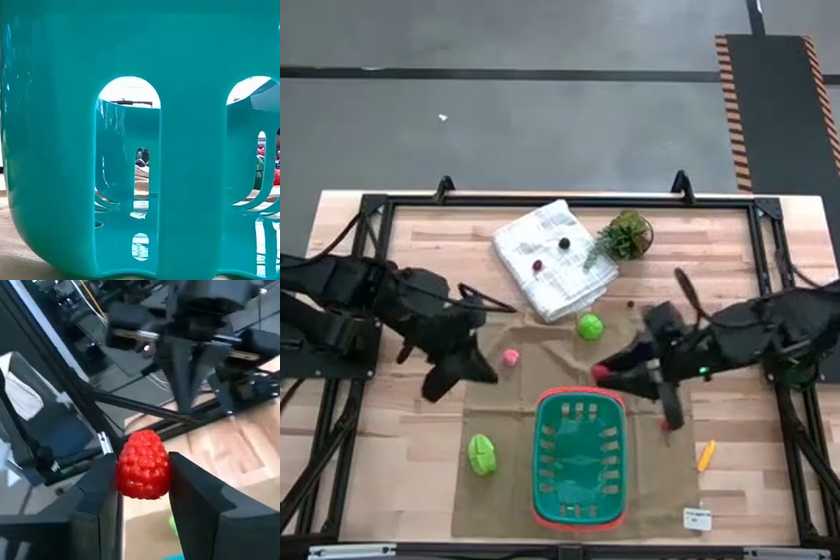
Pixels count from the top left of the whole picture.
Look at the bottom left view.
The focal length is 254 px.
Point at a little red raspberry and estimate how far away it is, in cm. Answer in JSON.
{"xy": [142, 464], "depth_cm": 9.7}
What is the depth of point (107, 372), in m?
3.63
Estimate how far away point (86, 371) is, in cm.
378.7
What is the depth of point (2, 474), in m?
2.95
